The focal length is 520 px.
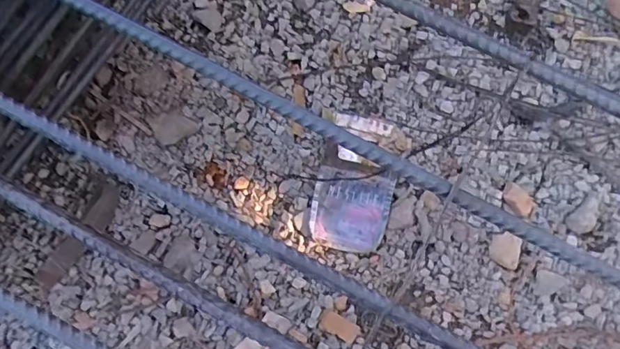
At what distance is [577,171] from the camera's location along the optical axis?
497 millimetres

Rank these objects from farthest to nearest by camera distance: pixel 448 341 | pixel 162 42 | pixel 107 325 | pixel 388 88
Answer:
1. pixel 388 88
2. pixel 107 325
3. pixel 162 42
4. pixel 448 341

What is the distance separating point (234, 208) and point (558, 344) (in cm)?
31.7

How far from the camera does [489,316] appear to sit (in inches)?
18.74

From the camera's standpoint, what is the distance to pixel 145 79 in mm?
508

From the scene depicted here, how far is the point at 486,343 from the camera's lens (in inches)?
18.67

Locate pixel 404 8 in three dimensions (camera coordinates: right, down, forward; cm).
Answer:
(5.5, -9.7, 30.3)

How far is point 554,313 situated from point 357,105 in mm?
264

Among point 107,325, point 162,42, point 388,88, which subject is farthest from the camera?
point 388,88

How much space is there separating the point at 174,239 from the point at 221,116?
12.4cm

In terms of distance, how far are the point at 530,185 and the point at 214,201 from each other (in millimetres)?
298

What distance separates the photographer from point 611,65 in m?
0.522

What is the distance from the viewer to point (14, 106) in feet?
0.922

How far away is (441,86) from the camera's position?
51.2 cm

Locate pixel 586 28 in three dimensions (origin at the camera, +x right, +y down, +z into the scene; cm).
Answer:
(28.2, -14.8, 52.9)

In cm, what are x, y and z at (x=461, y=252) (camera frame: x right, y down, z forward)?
(14.0, 7.2, 48.2)

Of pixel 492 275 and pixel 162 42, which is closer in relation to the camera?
pixel 162 42

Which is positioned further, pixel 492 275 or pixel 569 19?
pixel 569 19

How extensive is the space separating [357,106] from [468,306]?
0.703 ft

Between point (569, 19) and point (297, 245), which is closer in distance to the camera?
point (297, 245)

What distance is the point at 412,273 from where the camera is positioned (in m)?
0.482

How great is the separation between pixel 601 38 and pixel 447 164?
20.9cm

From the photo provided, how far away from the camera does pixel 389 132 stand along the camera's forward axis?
499 millimetres
